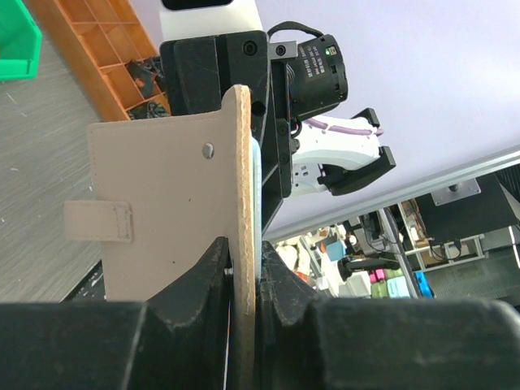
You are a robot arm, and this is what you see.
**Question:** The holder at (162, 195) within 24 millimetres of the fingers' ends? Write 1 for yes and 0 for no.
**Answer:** 0

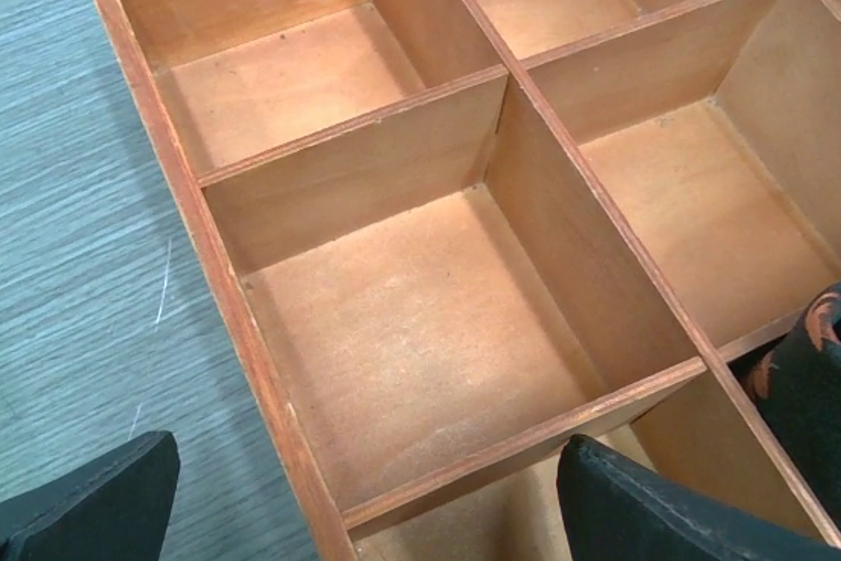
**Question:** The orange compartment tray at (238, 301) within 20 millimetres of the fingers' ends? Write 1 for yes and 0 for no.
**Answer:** 0

